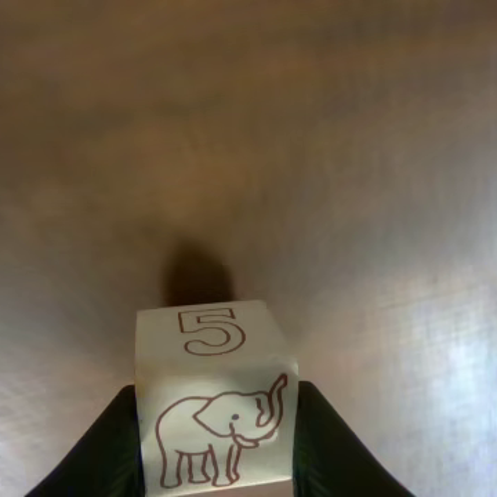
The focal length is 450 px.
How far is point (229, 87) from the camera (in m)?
0.107
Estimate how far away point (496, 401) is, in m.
0.135
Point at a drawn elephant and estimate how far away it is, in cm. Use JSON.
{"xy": [217, 425], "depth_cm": 8.8}
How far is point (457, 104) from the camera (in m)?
0.112
